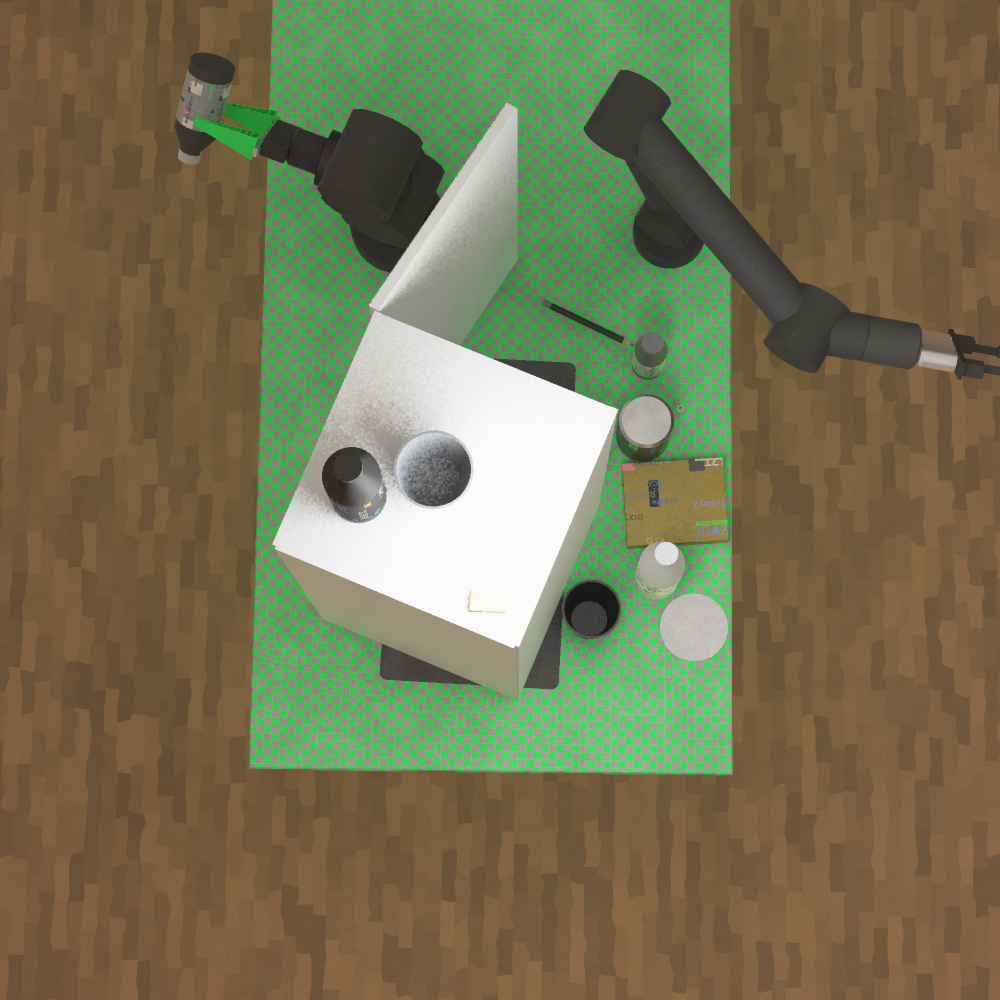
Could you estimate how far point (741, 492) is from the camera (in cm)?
416.5

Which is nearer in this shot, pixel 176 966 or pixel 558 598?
pixel 558 598

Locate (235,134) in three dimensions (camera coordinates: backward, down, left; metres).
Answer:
(-3.177, -0.484, 0.351)

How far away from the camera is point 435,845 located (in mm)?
4067

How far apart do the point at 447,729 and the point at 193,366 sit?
1.19 m

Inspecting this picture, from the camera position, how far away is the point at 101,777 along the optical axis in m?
4.09

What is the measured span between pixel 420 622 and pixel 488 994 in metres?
1.43

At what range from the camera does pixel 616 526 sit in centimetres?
330.2

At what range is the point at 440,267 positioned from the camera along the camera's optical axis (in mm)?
2867

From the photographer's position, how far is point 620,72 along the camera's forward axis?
2996mm

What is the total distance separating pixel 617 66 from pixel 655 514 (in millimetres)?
653

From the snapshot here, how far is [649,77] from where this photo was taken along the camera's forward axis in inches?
134.25

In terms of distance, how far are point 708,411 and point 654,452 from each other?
0.12 meters

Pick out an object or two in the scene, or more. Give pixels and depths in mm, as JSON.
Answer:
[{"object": "block", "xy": [487, 601], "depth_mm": 2616}, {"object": "pen", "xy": [585, 322], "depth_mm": 3342}]

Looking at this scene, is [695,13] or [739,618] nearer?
[695,13]

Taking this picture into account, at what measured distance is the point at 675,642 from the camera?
3.27m

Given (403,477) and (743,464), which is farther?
(743,464)

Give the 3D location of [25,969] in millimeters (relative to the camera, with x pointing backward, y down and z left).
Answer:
(-4038, 791, 799)
